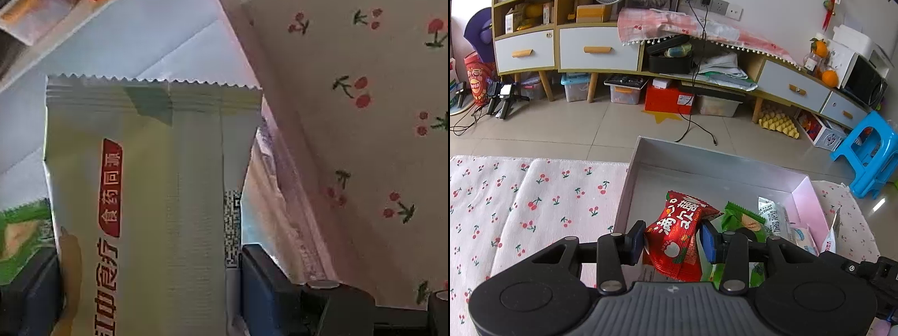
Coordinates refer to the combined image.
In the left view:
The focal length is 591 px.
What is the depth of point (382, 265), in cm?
17.3
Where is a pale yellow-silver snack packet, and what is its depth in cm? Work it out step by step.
Pixel: (157, 229)
Endpoints: (57, 232), (239, 234)
Span in pixels = sqrt((239 - 57)^2 + (234 - 232)^2) = 182 px
Physical span ≈ 3.8 cm
Distance = focal length * physical span / span in pixels = 591 * 3.8 / 182 = 12.3 cm
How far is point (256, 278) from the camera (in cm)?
10.7
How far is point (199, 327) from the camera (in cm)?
11.5
